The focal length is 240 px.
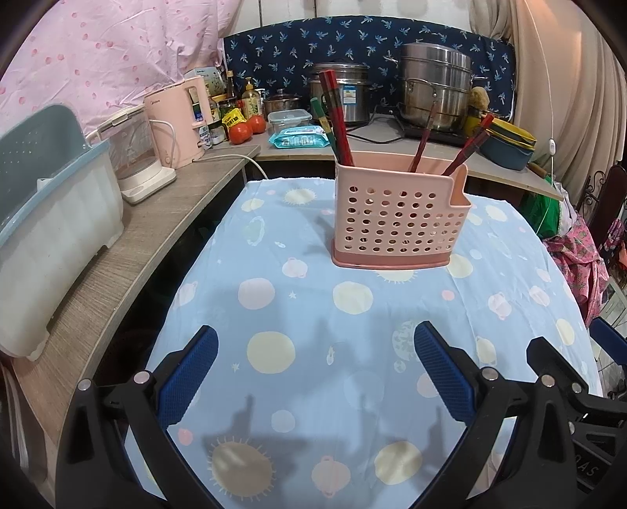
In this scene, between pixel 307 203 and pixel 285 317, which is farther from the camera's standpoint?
pixel 307 203

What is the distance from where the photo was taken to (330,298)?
29.2 cm

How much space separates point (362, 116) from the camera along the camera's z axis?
812mm

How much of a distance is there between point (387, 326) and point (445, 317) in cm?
7.9

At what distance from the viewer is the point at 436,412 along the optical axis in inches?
7.11

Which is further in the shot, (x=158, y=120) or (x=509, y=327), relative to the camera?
(x=158, y=120)

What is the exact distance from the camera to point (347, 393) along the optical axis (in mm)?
208

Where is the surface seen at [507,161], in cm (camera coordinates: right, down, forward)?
(65.1, -31.4, 57.3)

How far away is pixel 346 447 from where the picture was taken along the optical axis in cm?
16.7

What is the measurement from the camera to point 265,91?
3.348ft

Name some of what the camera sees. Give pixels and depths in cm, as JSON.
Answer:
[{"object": "green-handled utensil", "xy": [322, 117], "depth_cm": 20.4}, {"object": "blue planet-print tablecloth", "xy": [313, 313], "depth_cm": 27.7}, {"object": "wooden counter", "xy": [129, 250], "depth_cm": 31.1}]

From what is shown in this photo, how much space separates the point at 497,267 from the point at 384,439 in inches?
12.43

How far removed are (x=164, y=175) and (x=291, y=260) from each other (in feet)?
1.307

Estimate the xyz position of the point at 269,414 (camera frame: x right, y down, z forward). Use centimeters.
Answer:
(-4.3, 15.5, 19.3)

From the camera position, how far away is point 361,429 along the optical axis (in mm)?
179

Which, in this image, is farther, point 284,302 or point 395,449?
point 284,302

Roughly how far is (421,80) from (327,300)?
759 mm

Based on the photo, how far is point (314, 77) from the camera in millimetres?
726
